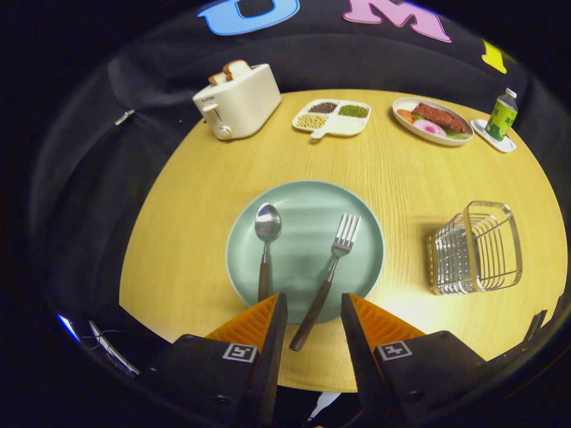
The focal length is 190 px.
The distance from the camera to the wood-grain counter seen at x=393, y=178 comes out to 26.6 cm.
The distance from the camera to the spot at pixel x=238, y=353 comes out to 6.2 cm.
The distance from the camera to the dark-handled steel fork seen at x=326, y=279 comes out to 21.3 cm.
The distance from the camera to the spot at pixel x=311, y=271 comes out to 22.8 cm.
